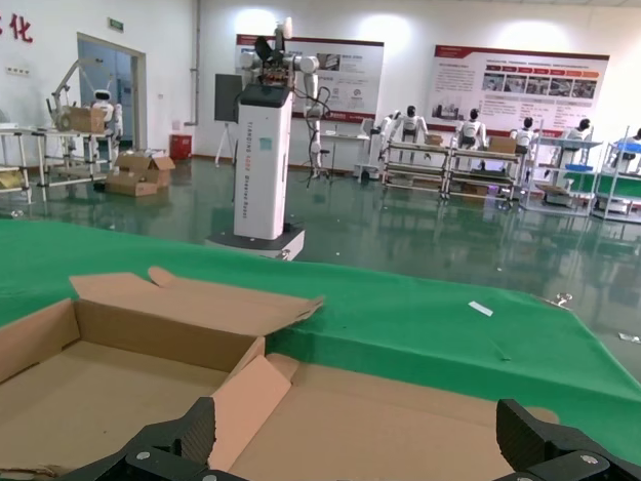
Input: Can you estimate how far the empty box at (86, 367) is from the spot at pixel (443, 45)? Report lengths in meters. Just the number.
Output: 6.74
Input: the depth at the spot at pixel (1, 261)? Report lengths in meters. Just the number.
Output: 0.71
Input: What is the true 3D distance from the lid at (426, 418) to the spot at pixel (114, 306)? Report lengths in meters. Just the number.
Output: 0.38
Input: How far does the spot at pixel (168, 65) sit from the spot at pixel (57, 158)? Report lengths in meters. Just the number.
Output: 2.56
